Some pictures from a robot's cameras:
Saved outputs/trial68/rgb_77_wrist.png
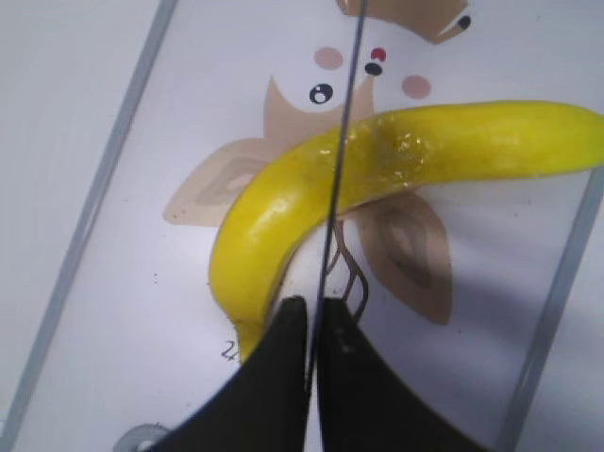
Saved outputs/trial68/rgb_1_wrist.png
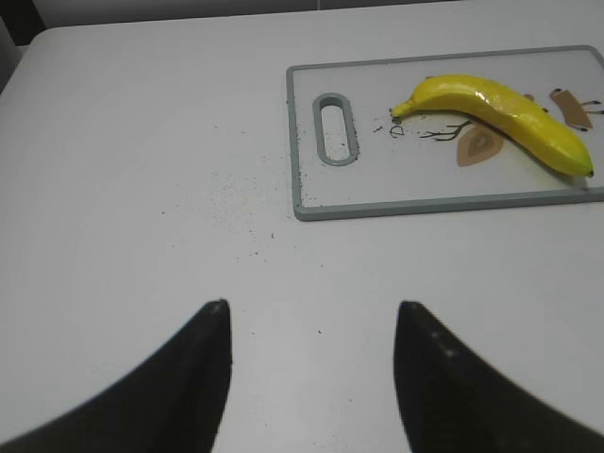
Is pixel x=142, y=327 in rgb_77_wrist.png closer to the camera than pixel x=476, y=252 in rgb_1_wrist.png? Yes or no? Yes.
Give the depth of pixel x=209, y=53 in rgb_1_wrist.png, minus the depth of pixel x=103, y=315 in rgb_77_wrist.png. 36.8 centimetres.
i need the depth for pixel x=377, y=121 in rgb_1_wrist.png About 48.5 centimetres.
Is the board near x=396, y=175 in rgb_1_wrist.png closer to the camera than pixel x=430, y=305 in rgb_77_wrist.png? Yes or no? No.
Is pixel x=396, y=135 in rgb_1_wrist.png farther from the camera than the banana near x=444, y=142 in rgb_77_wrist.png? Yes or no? Yes.
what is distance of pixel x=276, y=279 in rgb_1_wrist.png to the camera About 38.0 centimetres.
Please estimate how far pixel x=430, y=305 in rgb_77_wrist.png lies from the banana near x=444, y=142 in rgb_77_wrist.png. About 7.7 centimetres.
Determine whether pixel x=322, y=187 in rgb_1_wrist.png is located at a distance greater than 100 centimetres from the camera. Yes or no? No.
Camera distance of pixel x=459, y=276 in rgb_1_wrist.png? About 36.9 centimetres.
